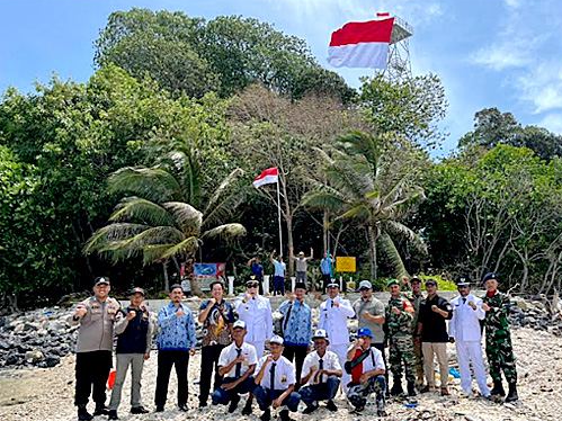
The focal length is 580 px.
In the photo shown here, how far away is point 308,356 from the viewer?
7.50 meters

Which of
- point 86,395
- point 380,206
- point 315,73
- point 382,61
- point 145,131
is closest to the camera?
point 86,395

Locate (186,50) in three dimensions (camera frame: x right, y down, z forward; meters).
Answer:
(-5.00, -8.50, 30.99)

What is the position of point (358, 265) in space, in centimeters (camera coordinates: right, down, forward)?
(284, 199, 2110)

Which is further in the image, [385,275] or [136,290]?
[385,275]

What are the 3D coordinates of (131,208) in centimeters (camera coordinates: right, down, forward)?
(-431, -5, 1691)

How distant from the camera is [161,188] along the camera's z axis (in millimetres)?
17550

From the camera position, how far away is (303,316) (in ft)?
27.0

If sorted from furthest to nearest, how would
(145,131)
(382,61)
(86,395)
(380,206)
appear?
1. (145,131)
2. (380,206)
3. (382,61)
4. (86,395)

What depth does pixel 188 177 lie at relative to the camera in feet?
57.5

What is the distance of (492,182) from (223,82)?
17.0 meters

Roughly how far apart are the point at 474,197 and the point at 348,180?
21.3 feet

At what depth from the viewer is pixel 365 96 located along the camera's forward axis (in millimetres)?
25593

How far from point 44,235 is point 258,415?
47.9 ft

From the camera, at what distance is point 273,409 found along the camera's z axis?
740cm

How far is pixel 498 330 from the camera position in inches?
300

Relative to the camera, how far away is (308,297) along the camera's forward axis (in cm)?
1597

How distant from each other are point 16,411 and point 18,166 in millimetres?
12557

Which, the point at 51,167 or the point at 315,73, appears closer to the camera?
the point at 51,167

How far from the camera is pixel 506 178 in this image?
67.9ft

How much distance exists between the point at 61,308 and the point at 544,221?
16.5 m

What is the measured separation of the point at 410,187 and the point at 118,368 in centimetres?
1335

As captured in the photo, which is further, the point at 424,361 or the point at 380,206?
the point at 380,206
